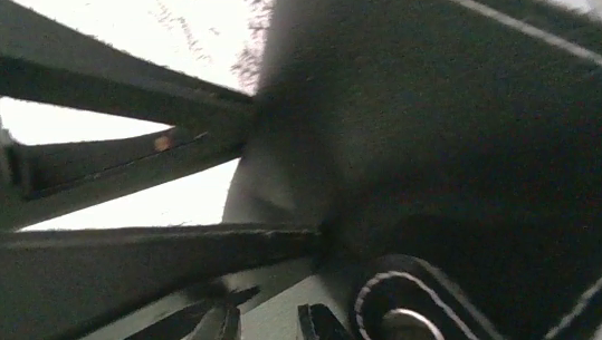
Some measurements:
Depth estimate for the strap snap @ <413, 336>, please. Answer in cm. 7.5 cm
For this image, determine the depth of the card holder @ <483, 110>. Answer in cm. 6.5 cm
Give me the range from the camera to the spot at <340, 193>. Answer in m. 0.090 m
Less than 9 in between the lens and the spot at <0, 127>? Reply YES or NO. YES
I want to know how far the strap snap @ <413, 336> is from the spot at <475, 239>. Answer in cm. 1.8 cm
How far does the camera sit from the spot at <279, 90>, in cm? 9.7 cm
